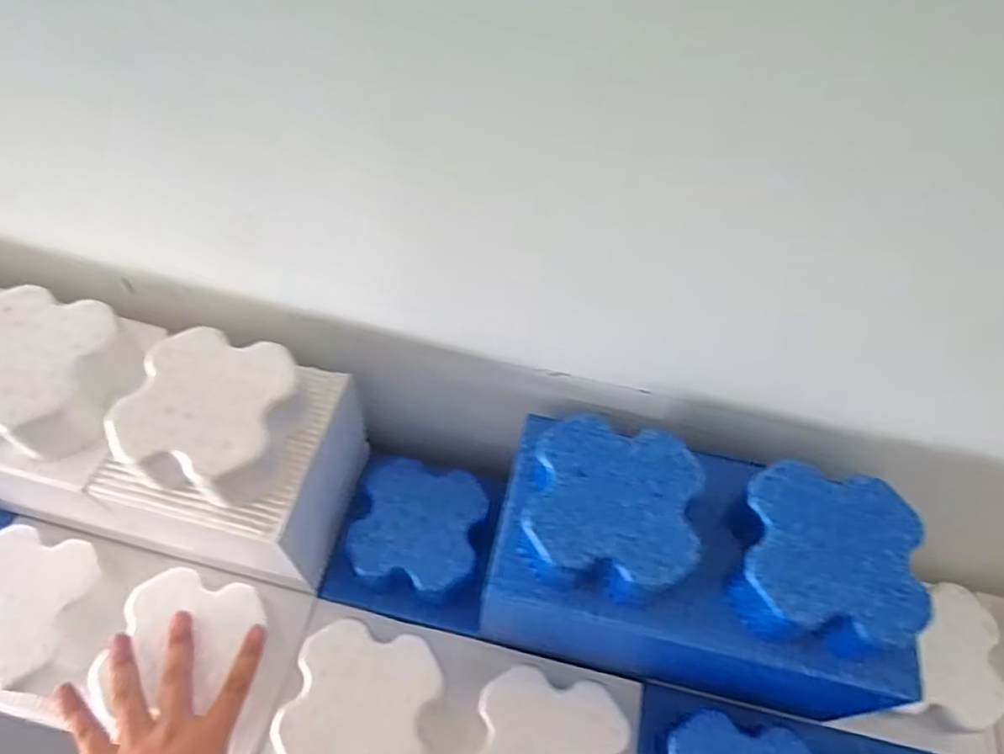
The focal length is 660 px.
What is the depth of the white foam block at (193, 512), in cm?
55.5
